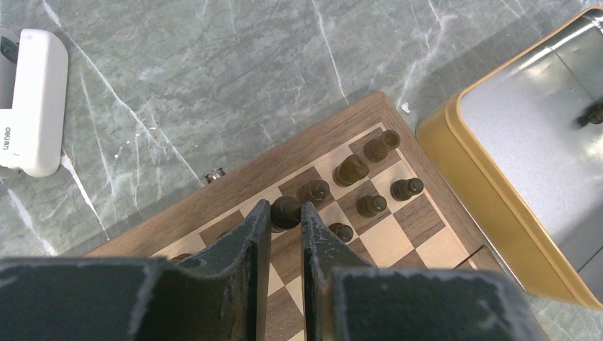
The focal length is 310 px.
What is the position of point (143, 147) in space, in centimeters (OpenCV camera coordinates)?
(-11.9, -1.9, 23.3)

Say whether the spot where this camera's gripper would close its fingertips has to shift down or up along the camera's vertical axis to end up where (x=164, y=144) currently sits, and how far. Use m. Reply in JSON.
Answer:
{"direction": "up", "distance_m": 0.039}

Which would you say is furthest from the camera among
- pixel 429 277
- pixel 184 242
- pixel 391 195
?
pixel 391 195

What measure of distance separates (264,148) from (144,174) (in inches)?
3.63

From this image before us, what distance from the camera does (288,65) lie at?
0.26 meters

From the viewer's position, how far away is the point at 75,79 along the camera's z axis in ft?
0.77

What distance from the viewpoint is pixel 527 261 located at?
0.23 m

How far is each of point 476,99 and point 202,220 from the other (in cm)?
26.0

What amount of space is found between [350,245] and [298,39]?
0.594 feet

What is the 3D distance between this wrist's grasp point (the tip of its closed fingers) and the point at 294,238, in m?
0.07

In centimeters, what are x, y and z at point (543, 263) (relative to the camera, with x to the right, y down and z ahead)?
(17.4, 6.6, 21.8)

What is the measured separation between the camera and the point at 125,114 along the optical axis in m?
0.24

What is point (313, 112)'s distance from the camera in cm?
25.8

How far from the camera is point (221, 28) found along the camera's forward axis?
0.26m

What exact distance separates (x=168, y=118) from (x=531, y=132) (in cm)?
32.1

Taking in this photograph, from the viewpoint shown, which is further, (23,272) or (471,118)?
(471,118)

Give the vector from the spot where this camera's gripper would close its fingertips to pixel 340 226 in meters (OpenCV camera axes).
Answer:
(0.034, 0.019, 0.061)

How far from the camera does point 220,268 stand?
7.4cm

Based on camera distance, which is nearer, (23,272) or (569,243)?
(23,272)

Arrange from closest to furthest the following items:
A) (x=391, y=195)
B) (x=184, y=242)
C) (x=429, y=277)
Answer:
(x=429, y=277) → (x=184, y=242) → (x=391, y=195)

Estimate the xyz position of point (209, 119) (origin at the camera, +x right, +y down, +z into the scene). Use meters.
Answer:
(-0.073, -0.042, 0.245)

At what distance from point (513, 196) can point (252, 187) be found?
180mm

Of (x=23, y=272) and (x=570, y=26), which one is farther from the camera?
(x=570, y=26)

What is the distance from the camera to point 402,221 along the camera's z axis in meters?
0.22

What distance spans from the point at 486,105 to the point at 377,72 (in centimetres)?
10.7

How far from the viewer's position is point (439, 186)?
23.3 centimetres

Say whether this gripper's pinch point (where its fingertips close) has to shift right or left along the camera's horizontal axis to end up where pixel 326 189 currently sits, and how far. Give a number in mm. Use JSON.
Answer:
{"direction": "right", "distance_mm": 23}
